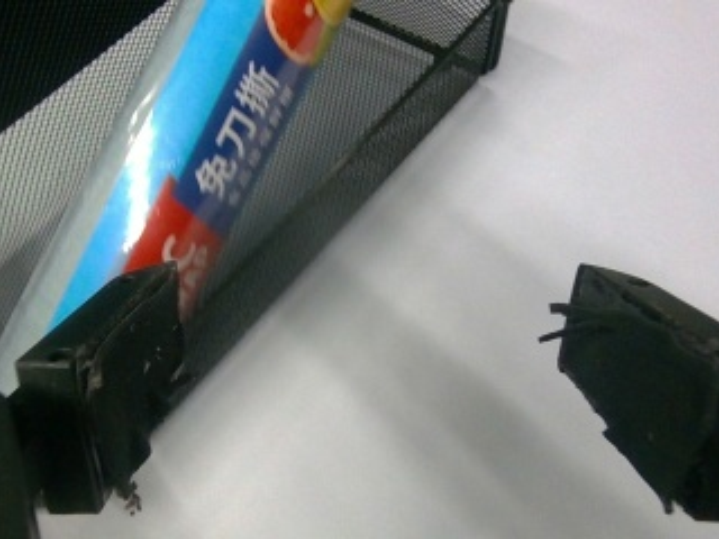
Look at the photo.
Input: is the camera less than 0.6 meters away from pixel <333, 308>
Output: Yep
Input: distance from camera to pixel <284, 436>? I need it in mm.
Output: Roughly 217 millimeters from the viewpoint.
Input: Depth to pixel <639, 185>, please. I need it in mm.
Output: Depth: 245 millimeters.
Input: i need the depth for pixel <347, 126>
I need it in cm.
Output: 28.4 centimeters or so.
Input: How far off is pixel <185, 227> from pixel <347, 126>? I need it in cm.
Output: approx 14.6 centimeters
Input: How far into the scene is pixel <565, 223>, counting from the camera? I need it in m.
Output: Close to 0.242 meters.
